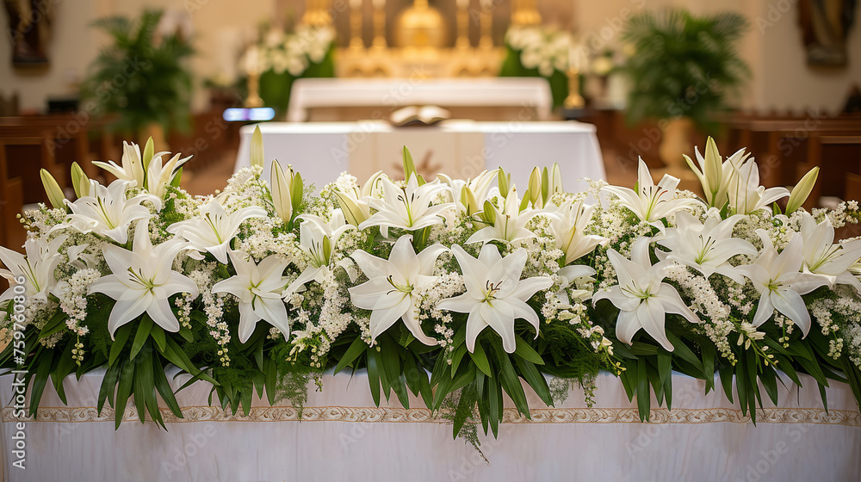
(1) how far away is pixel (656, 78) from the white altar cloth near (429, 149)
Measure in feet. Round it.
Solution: 9 feet or so.
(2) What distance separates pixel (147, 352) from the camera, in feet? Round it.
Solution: 9 feet or so.
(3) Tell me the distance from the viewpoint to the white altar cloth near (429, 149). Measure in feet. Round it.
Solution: Maybe 16 feet.
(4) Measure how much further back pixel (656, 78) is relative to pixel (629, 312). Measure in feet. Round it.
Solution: Estimated 14 feet.
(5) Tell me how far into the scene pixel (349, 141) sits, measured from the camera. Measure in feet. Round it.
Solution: 16 feet or so.
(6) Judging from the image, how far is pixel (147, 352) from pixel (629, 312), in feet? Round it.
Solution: I get 5 feet.
